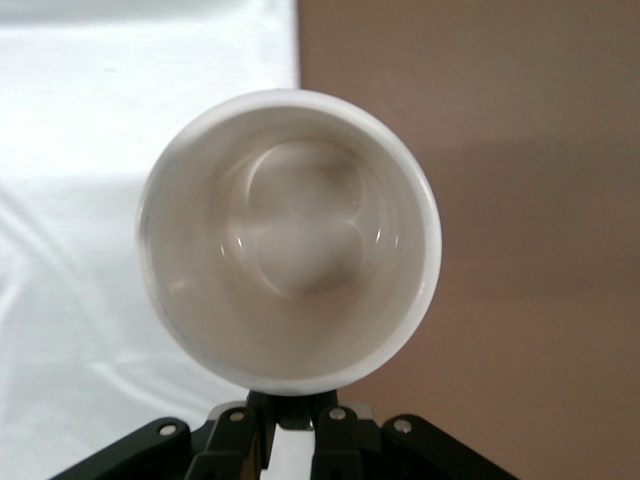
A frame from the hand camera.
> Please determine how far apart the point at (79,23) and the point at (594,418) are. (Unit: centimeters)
Around 54.0 cm.
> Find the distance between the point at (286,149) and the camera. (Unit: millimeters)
176 mm, roughly.
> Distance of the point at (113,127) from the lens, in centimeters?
Roughly 30.7 cm from the viewpoint.
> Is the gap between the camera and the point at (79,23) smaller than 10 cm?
no
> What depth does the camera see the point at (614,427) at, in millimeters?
I'd estimate 346 mm.
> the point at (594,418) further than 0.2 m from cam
yes
